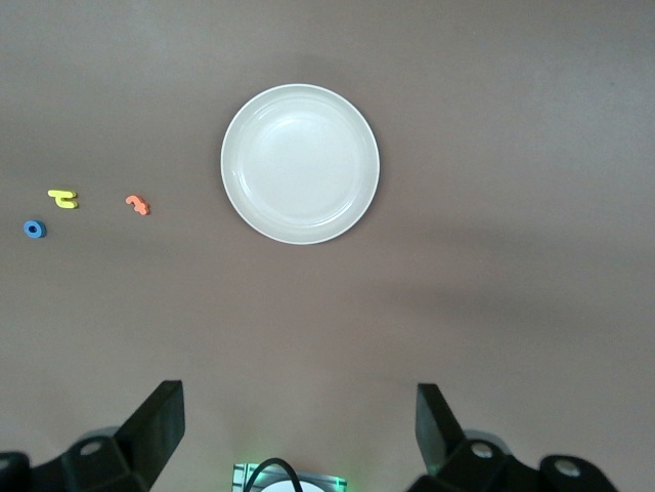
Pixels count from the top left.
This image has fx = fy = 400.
[request] I need to know if the spot at column 466, row 402 is closer than 30 centimetres to the camera. (yes/no)
[reply] no
[request] Estimate the real-world distance between the spot at column 542, row 425 and the spot at column 263, row 232.
[reply] They're about 54.1 centimetres apart.
[request] What is the direct line distance between the spot at column 466, row 402 and the spot at column 18, row 297?
[reply] The distance is about 70.9 centimetres.
[request] From this vantage point, how far off is the spot at column 151, row 257?
[reply] 56.8 centimetres.
[request] distance the spot at column 487, row 323 and the spot at column 86, row 167
[reply] It's about 60.5 centimetres.
[request] I'm checking: the spot at column 487, row 323 further than 40 centimetres from the camera? (yes/no)
[reply] yes
[request] I'd like to know which is nearer the camera: the spot at column 263, row 232 or the spot at column 542, row 425.
[reply] The spot at column 263, row 232 is closer.
